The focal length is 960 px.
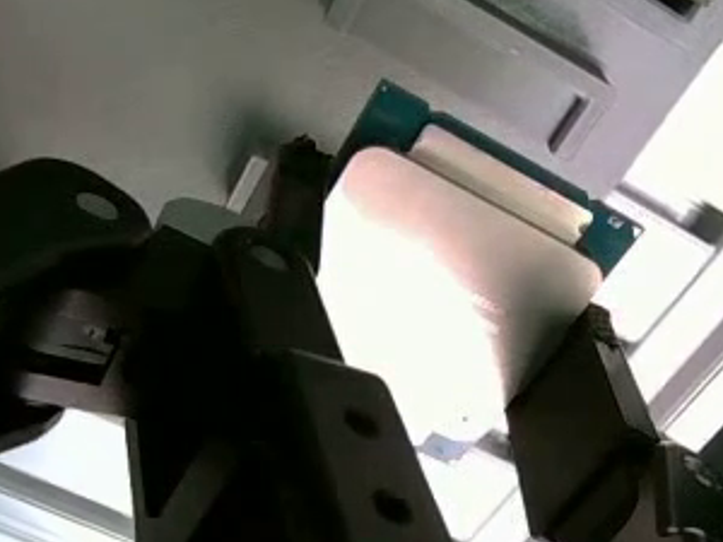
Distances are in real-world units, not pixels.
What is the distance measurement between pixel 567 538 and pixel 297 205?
59 mm

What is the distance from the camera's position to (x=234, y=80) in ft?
0.67

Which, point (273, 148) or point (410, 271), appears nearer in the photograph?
point (410, 271)

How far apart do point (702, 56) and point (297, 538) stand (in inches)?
6.22

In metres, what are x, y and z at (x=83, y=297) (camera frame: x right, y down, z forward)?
(-0.031, 0.003, 0.104)

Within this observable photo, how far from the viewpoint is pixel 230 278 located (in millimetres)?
107

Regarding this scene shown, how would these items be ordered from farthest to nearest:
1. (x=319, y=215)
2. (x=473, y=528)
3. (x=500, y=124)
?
1. (x=473, y=528)
2. (x=500, y=124)
3. (x=319, y=215)

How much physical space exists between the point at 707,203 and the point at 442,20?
8.1 centimetres

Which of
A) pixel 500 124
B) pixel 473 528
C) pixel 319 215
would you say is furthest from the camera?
pixel 473 528

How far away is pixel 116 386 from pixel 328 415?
35 mm

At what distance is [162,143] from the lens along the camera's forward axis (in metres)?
0.21

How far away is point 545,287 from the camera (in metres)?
0.14

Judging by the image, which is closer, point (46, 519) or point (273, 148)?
point (273, 148)

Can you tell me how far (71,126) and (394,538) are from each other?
0.16 meters

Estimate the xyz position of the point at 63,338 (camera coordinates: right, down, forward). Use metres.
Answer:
(-0.033, 0.008, 0.106)

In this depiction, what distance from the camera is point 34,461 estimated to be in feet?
0.86

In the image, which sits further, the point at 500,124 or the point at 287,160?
the point at 500,124

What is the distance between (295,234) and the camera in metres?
0.13

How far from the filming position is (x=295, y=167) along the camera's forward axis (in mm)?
142

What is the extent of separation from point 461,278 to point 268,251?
0.04m

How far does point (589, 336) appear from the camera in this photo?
143 millimetres

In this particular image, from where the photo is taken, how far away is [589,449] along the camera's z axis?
5.16 inches

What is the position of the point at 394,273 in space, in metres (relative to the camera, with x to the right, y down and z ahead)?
(0.005, 0.001, 0.143)
